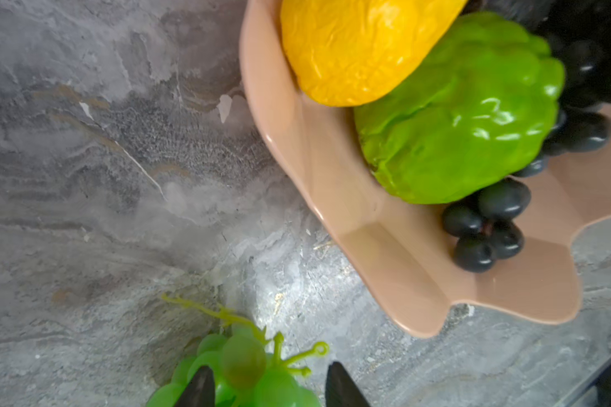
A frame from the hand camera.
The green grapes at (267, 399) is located 1.1 cm from the end effector's fingertips.
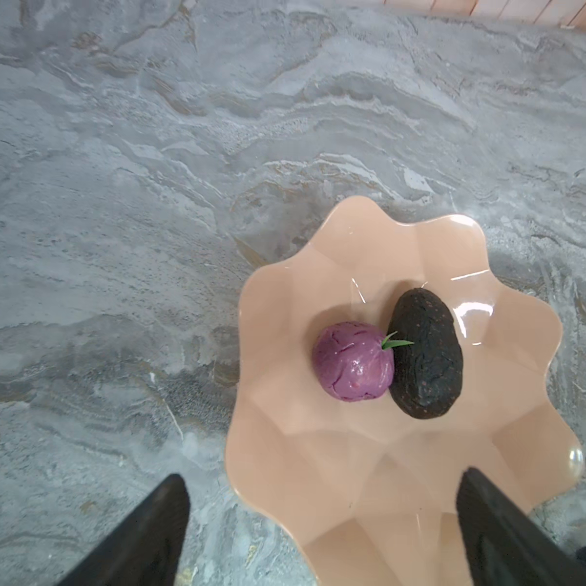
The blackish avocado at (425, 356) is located 15.5 cm from the end effector's fingertips.
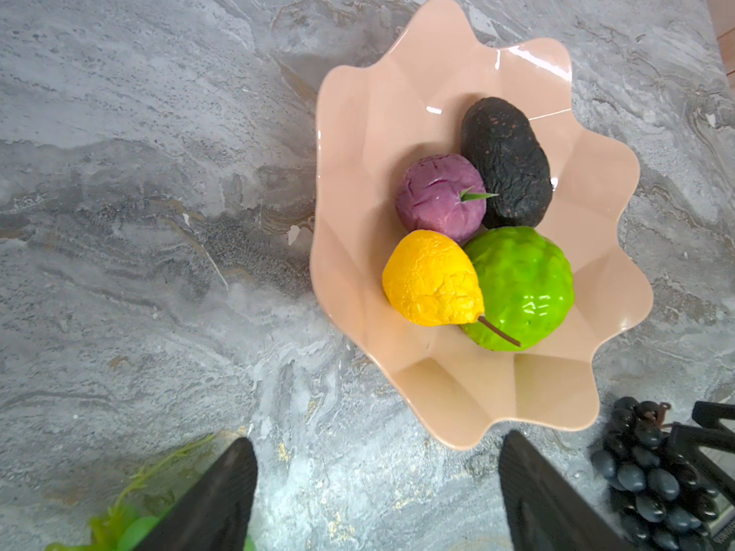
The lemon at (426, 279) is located 9.8 cm from the end effector's fingertips.
